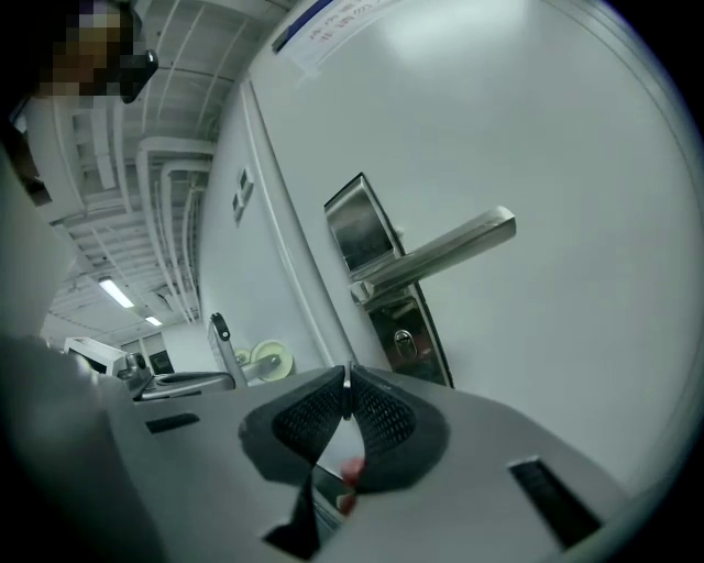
Operator: Who is nearer to the camera, the point at (x=231, y=302) or the point at (x=358, y=130)?
Robot: The point at (x=358, y=130) is nearer the lens.
Operator: Looking at this photo, what's the depth of the point at (x=271, y=163)?
Robot: 30.5 centimetres from the camera.
Operator: From where this photo was taken, how far away is the point at (x=293, y=156)?
Robot: Close to 24.0 centimetres.
Operator: Camera-to-point at (x=348, y=324) range?
Robot: It's about 24.3 centimetres away.
